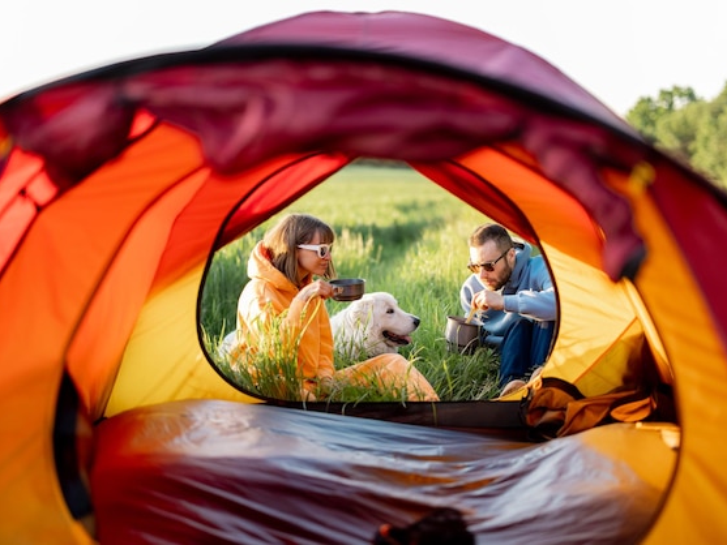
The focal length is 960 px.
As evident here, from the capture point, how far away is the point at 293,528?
7.88ft

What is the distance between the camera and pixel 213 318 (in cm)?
591

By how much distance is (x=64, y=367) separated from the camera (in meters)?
2.76

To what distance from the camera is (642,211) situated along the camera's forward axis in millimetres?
2102

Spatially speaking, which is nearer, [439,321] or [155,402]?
[155,402]

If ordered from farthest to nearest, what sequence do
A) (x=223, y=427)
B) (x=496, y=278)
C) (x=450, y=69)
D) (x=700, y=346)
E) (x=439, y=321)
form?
(x=439, y=321)
(x=496, y=278)
(x=223, y=427)
(x=700, y=346)
(x=450, y=69)

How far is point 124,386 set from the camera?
11.1 ft

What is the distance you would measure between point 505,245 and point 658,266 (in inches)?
77.0

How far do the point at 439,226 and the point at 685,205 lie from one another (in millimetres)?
8491

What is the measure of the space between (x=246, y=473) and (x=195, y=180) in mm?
1031

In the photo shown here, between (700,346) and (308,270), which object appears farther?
(308,270)

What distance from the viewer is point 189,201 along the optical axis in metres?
3.35

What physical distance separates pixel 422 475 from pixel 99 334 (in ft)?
3.76

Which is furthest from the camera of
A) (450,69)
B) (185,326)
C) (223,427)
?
(185,326)

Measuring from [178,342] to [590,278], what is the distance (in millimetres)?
1519

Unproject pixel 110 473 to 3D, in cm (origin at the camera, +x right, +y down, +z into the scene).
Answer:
(-69, 55, 263)

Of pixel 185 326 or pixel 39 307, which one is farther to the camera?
pixel 185 326

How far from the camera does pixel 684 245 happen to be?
1.99 m

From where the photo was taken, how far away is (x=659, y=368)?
3.21m

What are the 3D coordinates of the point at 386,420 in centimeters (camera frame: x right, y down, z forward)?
(9, 54, 348)

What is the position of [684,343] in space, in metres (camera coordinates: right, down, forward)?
(0.78, 0.17, 2.32)

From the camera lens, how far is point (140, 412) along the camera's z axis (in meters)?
3.09

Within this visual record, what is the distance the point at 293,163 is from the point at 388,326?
102 cm
